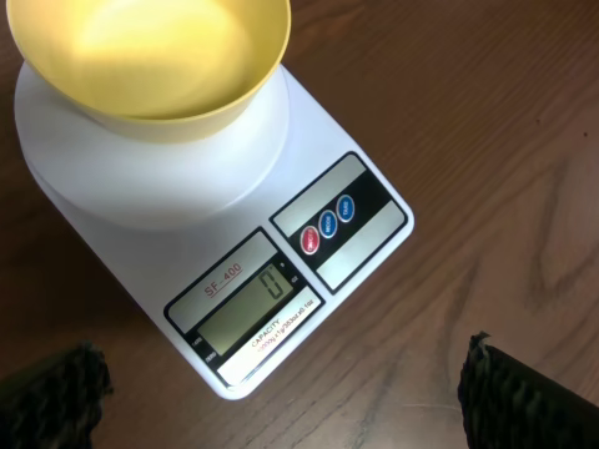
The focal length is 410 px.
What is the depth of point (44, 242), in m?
0.220
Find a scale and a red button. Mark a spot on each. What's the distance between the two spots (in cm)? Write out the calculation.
Scale: pixel (241, 223), depth ≈ 21.8 cm
Red button: pixel (311, 237), depth ≈ 22.6 cm
Difference in the image plane ≈ 3.9 cm
Depth difference = 22.6 − 21.8 = 0.8 cm
Distance = √(difference in the image plane² + depth difference²) = √(3.9² + 0.8²) = 4.0 cm
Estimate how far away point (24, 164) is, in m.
0.230
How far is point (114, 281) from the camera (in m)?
0.220
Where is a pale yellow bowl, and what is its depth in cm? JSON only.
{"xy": [161, 64], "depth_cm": 21.3}
